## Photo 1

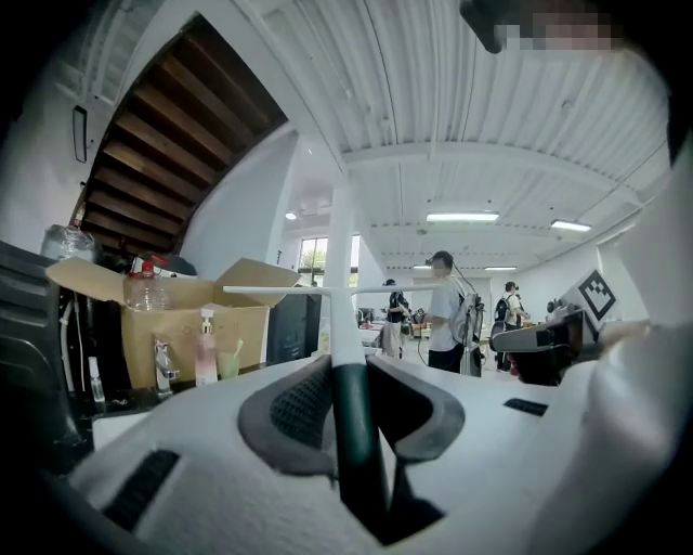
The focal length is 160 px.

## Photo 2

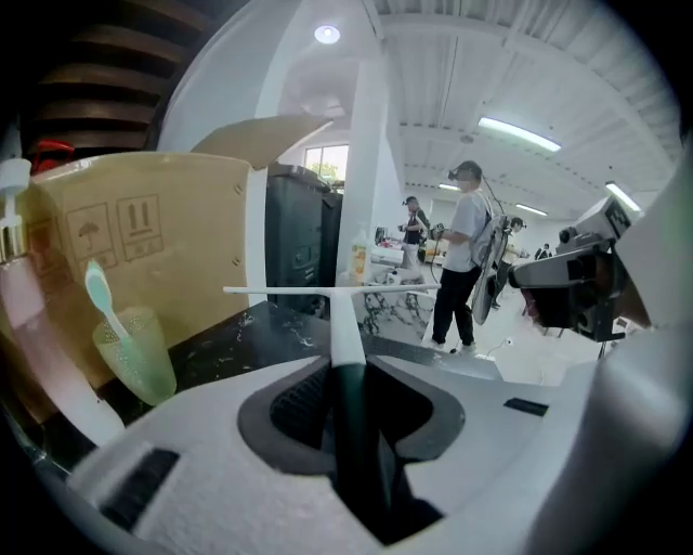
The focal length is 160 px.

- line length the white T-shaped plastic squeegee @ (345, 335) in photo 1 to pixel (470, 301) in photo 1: 5.6 ft
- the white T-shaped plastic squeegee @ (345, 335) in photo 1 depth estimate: 0.3 ft
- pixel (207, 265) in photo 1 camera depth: 4.1 ft
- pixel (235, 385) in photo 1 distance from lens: 0.2 ft
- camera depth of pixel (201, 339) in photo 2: 0.7 ft
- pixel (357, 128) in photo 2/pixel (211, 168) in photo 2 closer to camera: pixel (211, 168) in photo 2
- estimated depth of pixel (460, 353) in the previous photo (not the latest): 4.3 ft
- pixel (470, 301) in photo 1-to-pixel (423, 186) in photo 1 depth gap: 2.7 ft
